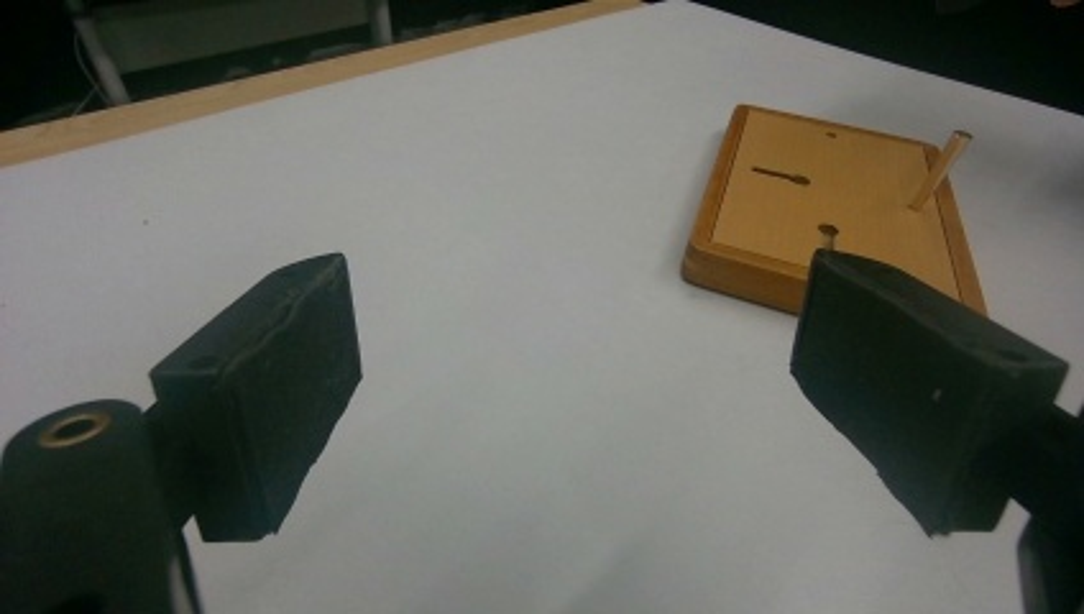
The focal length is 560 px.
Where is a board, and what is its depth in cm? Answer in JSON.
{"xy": [829, 208], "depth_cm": 27.5}
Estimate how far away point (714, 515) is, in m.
0.176
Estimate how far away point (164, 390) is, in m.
0.063
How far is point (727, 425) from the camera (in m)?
0.201
